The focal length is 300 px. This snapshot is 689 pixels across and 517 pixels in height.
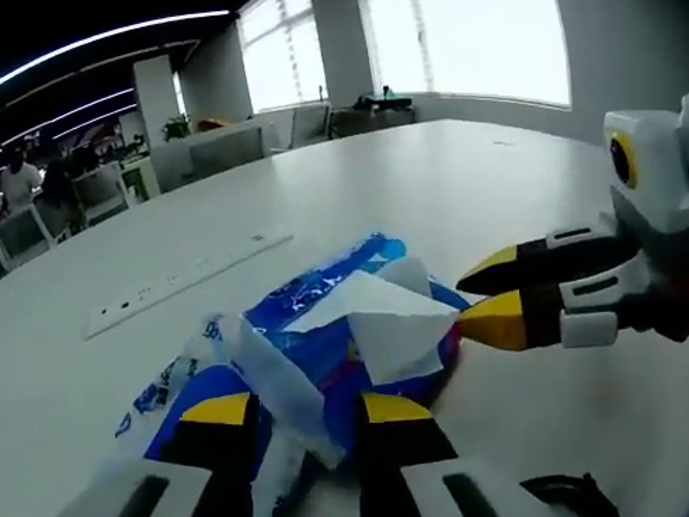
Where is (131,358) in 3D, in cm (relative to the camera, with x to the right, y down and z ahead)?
(-19.4, 9.5, 21.0)

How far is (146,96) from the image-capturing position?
10.835ft

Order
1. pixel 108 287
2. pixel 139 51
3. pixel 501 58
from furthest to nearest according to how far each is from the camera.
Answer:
pixel 139 51 → pixel 501 58 → pixel 108 287

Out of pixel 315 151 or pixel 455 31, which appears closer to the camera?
pixel 315 151

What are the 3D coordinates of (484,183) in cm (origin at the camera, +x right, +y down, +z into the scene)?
(27.6, -14.3, 51.8)

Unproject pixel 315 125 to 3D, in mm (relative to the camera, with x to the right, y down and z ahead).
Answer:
(-230, -1113, 2309)

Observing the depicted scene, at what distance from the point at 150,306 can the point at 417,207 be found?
389mm

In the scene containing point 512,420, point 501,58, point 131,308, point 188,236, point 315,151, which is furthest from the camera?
point 501,58

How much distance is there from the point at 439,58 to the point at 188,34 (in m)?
3.912

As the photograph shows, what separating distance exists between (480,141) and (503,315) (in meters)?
0.992

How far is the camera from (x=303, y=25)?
2.381 m

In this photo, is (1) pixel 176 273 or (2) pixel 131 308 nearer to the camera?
(2) pixel 131 308

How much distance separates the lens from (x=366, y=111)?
2.064 m

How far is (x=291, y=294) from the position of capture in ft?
0.484

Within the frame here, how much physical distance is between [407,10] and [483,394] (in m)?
2.539

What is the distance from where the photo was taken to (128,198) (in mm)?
1727

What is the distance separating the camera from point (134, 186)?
1.812m

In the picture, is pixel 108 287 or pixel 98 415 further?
pixel 108 287

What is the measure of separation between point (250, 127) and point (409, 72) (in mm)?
1709

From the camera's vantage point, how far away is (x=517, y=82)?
4.662ft

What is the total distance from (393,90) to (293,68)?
1.339 m

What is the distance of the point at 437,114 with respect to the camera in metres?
1.967

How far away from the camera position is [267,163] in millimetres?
865
